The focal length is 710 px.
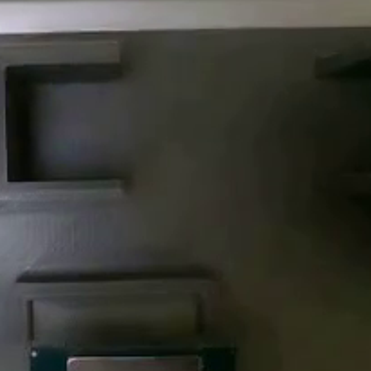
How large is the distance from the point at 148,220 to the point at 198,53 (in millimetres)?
50

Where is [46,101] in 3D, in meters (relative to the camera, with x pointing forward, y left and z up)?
(0.201, 0.040, 0.024)

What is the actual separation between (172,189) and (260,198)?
0.026 m

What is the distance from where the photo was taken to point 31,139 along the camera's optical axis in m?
0.201

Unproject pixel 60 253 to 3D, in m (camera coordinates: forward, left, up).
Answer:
(0.202, 0.036, -0.020)

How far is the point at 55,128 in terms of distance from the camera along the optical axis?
0.202 meters

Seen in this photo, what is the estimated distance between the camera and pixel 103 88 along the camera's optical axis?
0.204 metres

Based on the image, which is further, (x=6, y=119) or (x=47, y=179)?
(x=47, y=179)

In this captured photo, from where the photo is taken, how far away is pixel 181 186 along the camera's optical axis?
8.17 inches

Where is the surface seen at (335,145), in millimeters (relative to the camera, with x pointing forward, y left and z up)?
(214, -43, 12)

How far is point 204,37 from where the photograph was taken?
0.683 ft

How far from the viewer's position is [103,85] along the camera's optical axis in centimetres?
20.4

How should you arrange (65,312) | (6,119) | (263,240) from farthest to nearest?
(263,240)
(65,312)
(6,119)

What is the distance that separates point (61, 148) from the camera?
0.202 metres

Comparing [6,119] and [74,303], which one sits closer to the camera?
[6,119]

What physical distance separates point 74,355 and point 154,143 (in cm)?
7.8

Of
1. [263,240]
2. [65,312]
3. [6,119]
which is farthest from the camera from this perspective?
[263,240]

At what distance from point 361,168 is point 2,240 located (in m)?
0.106

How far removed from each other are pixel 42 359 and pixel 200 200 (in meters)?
0.077

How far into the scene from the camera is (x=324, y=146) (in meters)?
0.213

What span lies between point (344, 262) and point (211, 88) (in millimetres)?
64

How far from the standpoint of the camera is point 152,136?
206mm
